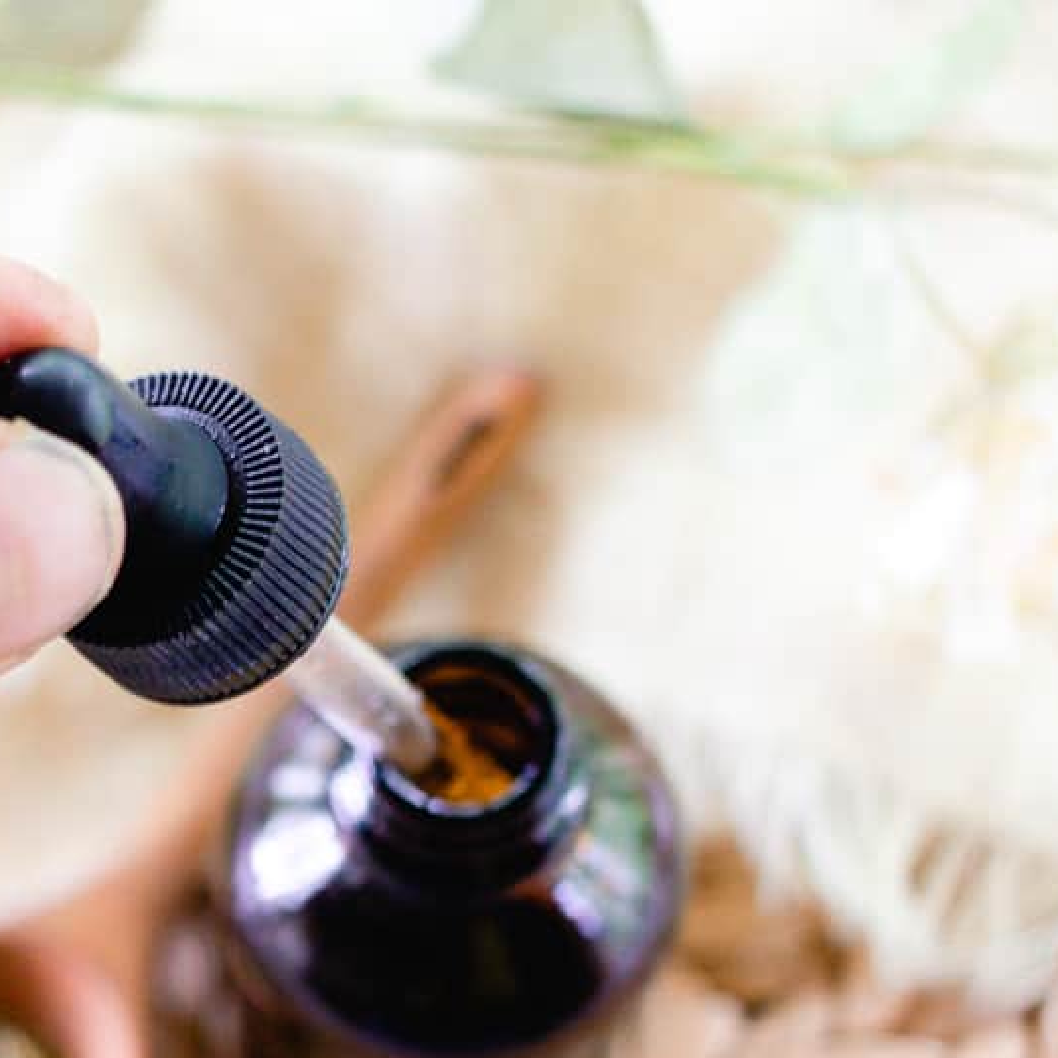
1. Tell me the width of the dropper pipette tube in the real world. Give it in mm. Roughly is fine.
7 mm
2. Can you tell whether the ribbed black cap near <192, 526> is broader than 50 mm?
A) Yes
B) No
B) No
3. Work out how far the amber glass bottle is from the camera's viewpoint.
A) 476 mm
B) 231 mm
B) 231 mm
